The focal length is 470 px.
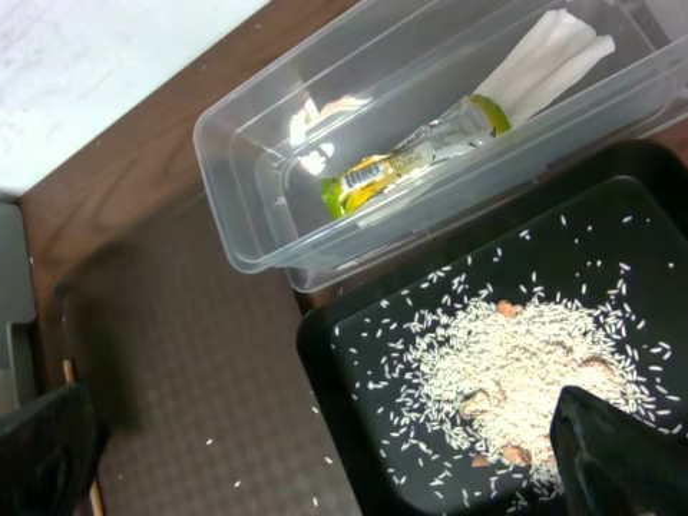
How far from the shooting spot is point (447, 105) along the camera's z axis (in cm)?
37.0

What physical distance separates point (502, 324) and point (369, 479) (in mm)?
145

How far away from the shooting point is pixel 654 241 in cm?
30.3

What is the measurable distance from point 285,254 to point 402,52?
0.645 ft

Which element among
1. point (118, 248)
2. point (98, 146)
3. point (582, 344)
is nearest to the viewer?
point (582, 344)

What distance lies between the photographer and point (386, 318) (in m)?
0.36

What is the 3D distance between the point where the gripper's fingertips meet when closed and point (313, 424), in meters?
0.29

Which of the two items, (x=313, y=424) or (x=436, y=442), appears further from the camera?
(x=313, y=424)

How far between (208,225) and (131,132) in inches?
6.56

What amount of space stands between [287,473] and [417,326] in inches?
6.29

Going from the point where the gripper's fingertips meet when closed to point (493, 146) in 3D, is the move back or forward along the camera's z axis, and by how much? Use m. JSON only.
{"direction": "forward", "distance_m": 0.165}

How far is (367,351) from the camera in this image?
362 millimetres

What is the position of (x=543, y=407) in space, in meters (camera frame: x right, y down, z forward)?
(0.129, 0.097, 0.308)

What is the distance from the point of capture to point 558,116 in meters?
0.25

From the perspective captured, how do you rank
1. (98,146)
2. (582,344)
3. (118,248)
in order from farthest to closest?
(98,146), (118,248), (582,344)

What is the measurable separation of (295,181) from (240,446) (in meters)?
0.23

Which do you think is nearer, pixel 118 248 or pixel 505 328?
pixel 505 328

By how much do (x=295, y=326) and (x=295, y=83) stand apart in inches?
7.54

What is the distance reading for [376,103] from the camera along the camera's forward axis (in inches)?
15.37

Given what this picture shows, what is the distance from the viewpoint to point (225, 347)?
413 mm

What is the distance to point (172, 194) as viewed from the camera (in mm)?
466

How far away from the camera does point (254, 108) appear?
1.110 ft

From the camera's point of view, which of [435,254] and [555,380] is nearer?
[555,380]

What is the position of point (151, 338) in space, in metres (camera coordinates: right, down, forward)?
(-0.190, 0.080, 0.448)

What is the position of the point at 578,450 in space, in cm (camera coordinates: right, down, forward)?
(4.4, 3.6, 8.9)

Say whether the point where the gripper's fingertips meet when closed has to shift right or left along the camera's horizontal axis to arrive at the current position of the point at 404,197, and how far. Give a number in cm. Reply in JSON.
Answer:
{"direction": "right", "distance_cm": 4.2}

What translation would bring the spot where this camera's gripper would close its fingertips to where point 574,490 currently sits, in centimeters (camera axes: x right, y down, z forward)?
(4.9, 1.0, -0.4)
